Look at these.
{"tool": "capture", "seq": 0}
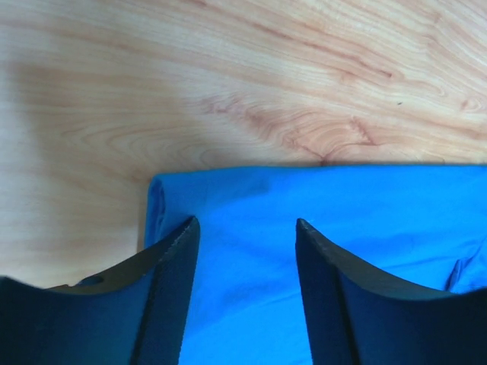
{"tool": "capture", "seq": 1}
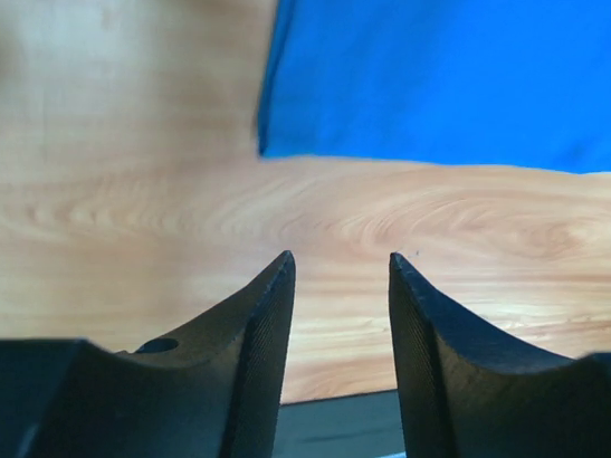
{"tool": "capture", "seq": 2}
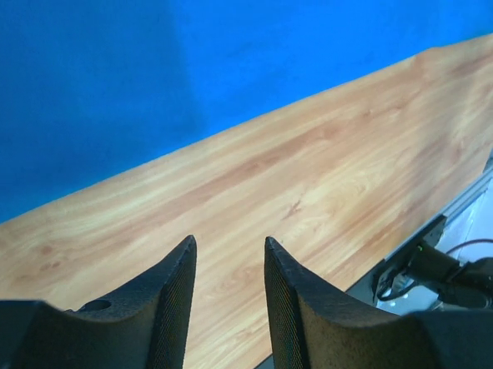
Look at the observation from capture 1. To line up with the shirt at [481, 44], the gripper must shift right.
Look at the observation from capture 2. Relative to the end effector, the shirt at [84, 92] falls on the left.
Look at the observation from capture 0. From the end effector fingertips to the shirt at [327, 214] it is 7.7 centimetres.
